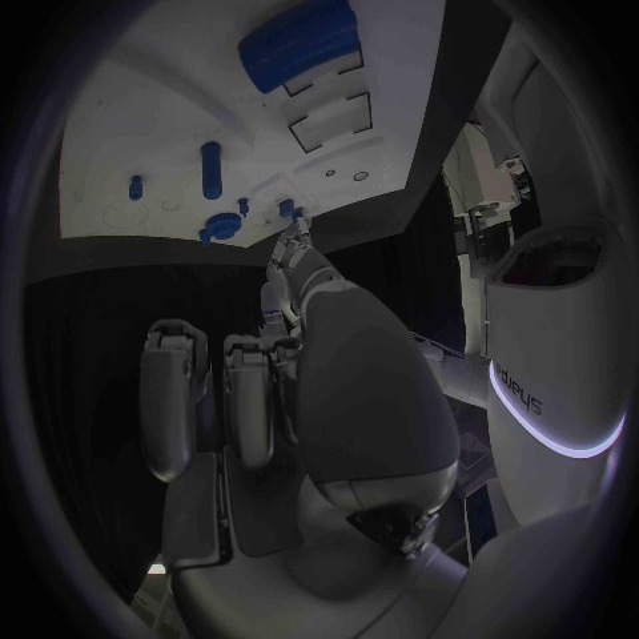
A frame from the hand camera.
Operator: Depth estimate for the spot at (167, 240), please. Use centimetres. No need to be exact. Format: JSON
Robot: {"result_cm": 24}
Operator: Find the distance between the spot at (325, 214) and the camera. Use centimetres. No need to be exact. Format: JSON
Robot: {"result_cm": 35}
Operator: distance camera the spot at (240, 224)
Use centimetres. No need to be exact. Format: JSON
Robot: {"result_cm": 27}
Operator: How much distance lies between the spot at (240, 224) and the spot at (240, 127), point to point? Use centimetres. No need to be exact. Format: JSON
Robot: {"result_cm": 18}
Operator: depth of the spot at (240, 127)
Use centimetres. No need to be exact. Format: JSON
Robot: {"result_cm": 10}
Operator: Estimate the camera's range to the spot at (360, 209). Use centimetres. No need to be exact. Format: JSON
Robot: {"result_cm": 36}
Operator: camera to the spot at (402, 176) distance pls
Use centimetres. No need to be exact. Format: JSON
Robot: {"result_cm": 23}
